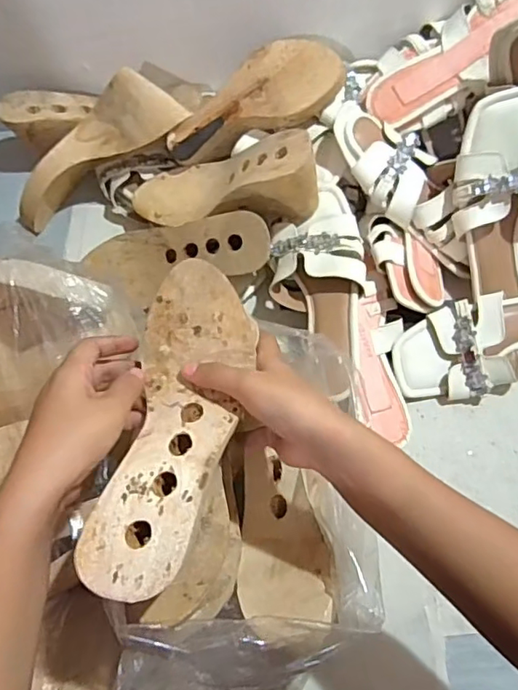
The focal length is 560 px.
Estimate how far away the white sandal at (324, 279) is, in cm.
59.7
